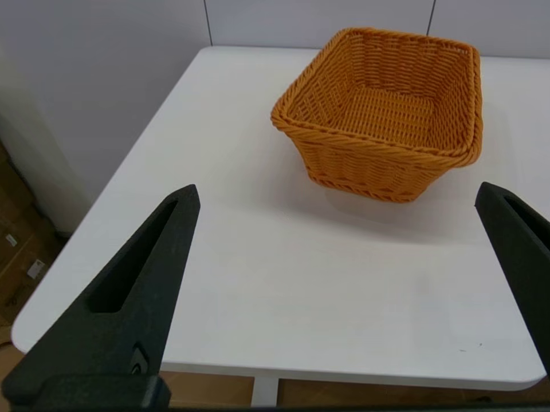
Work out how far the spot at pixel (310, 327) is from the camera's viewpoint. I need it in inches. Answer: 12 in
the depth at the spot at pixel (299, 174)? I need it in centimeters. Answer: 43 cm
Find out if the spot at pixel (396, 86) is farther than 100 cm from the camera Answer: no
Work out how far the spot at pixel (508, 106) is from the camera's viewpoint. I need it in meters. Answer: 0.53 m
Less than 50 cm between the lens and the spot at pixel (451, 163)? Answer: yes
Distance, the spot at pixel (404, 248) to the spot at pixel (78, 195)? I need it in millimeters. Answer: 955 mm
